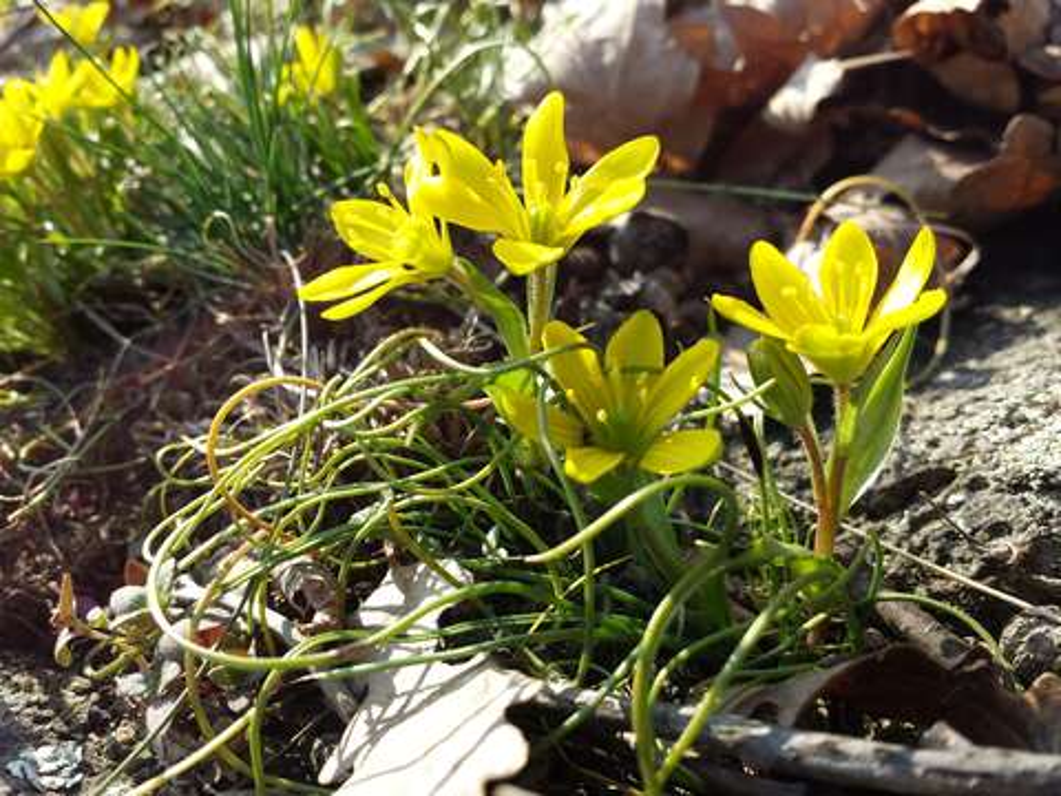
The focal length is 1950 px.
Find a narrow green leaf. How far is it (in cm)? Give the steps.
Position in the image: (876, 419)
Opposite edges: (845, 514), (907, 330)
Span in the image = √((907 - 845)² + (514 - 330)²) = 194 px
True span ≈ 1.9 cm
Depth = focal length · true span / span in the image = 1950 · 1.9 / 194 = 19.1 cm
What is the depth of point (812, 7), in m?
0.285
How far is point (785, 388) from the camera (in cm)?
19.0
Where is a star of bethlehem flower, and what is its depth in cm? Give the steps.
Position in the image: (542, 189)
Opposite edges: (423, 191), (644, 184)
Span in the image = √((644 - 423)² + (191 - 184)²) = 221 px
True span ≈ 2.2 cm
Depth = focal length · true span / span in the image = 1950 · 2.2 / 221 = 19.4 cm
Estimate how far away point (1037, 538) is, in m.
0.208
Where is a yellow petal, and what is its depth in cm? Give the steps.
Position in the image: (547, 153)
Opposite edges: (542, 204), (549, 93)
Span in the image = √((549 - 542)² + (204 - 93)²) = 111 px
True span ≈ 1.1 cm
Depth = focal length · true span / span in the image = 1950 · 1.1 / 111 = 19.3 cm
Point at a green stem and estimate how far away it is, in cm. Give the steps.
Position in the image: (834, 480)
Opposite edges: (825, 556), (843, 385)
Span in the image = √((843 - 825)² + (556 - 385)²) = 172 px
True span ≈ 1.7 cm
Depth = focal length · true span / span in the image = 1950 · 1.7 / 172 = 19.3 cm
